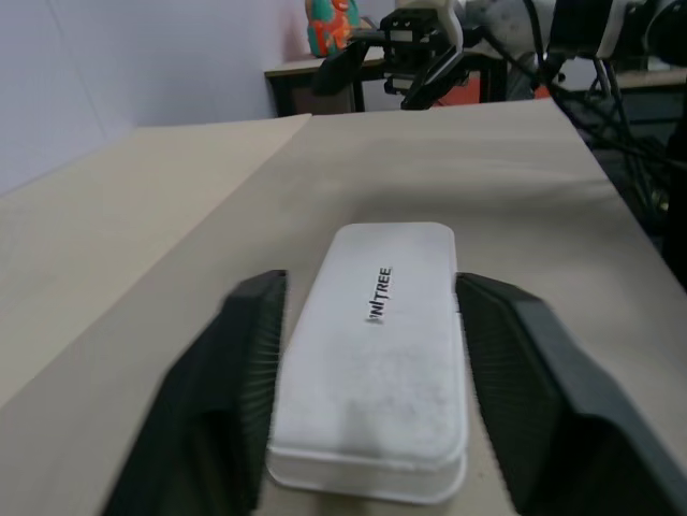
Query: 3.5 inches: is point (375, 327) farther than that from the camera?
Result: yes
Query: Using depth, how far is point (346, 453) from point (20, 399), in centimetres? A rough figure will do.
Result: 21 centimetres
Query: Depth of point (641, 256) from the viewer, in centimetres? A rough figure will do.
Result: 29 centimetres
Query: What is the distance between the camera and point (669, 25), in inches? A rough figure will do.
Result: 12 inches
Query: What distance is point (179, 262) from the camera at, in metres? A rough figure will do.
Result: 0.36 metres
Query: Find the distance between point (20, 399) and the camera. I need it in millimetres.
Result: 242 millimetres
